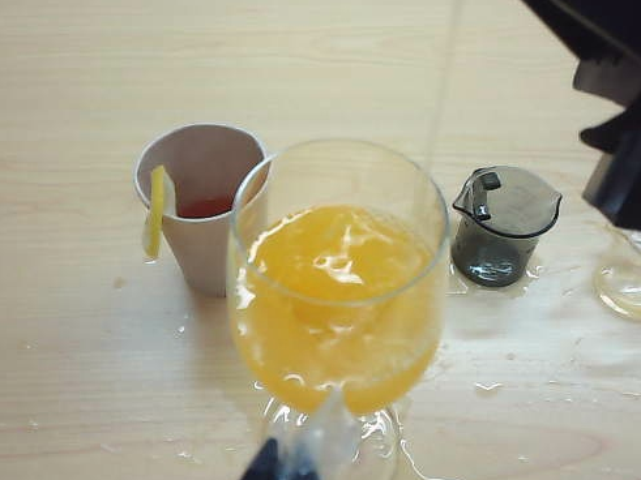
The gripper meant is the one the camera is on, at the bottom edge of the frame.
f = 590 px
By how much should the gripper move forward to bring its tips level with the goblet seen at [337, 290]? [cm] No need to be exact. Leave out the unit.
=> 10
